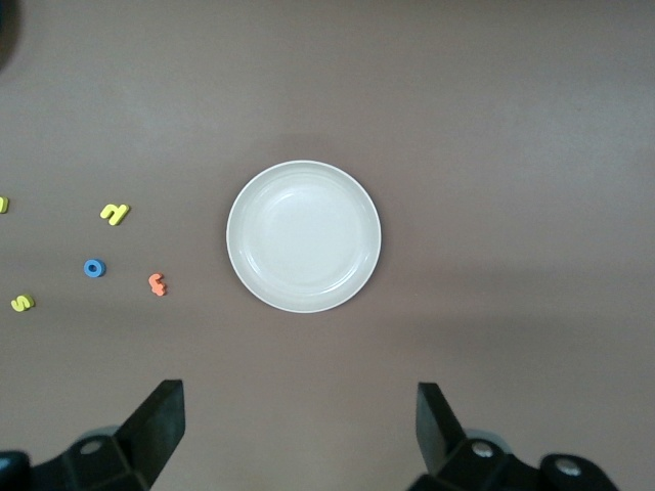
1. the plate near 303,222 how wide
about 19.9 centimeters
